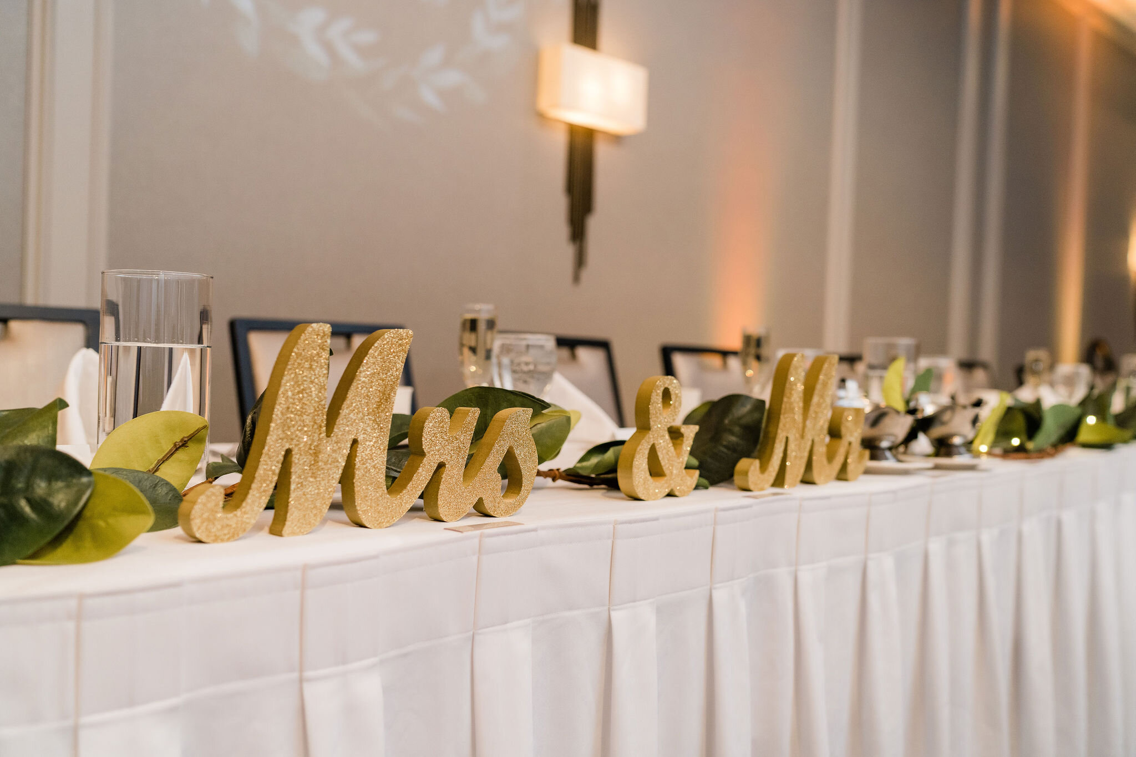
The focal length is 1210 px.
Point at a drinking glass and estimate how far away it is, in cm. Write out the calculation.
Position in the image: (153, 345)
Opposite edges: (101, 441), (167, 273)
Apparent span = sqrt((167 - 101)^2 + (441 - 273)^2) = 180 px
Real span ≈ 16.6 cm
Distance from the camera = focal length * real span / apparent span = 1210 * 16.6 / 180 = 111.6 cm
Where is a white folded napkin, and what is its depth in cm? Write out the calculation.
Position in the image: (80, 401)
Opposite edges: (75, 445), (85, 347)
Apparent span = sqrt((85 - 75)^2 + (445 - 347)^2) = 99 px
Real span ≈ 13.1 cm
Distance from the camera = focal length * real span / apparent span = 1210 * 13.1 / 99 = 160.1 cm
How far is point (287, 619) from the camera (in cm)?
100.8
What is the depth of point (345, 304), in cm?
352.2
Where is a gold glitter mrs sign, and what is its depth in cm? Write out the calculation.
Position in the image: (361, 450)
Opposite edges: (187, 497), (532, 443)
Apparent span = sqrt((532 - 187)^2 + (497 - 443)^2) = 349 px
Real span ≈ 30.9 cm
Distance from the camera = focal length * real span / apparent span = 1210 * 30.9 / 349 = 107.1 cm
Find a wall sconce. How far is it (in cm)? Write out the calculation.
Position in the image: (588, 109)
Opposite edges: (577, 282), (591, 0)
Apparent span = sqrt((591 - 577)^2 + (282 - 0)^2) = 282 px
Real span ≈ 95.9 cm
Distance from the camera = focal length * real span / apparent span = 1210 * 95.9 / 282 = 411.5 cm
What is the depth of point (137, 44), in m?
2.971
